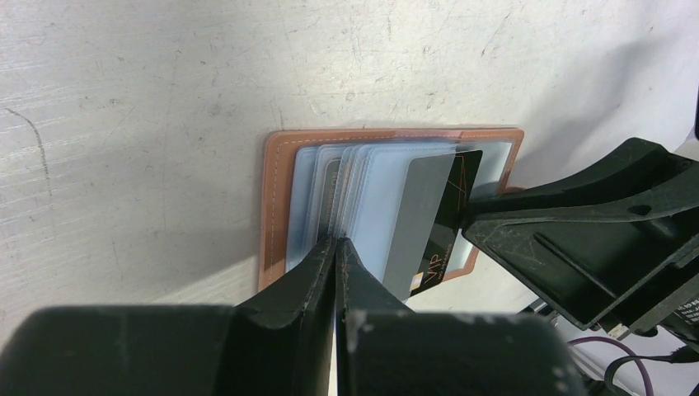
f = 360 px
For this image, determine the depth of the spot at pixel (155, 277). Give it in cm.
12.9cm.
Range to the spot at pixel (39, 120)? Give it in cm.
8.9cm.
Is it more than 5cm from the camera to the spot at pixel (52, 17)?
Yes.
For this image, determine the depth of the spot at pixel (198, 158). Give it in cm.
11.6cm.
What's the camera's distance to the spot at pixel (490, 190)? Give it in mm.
213mm.
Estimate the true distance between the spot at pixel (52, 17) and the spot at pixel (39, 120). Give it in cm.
2.5cm.
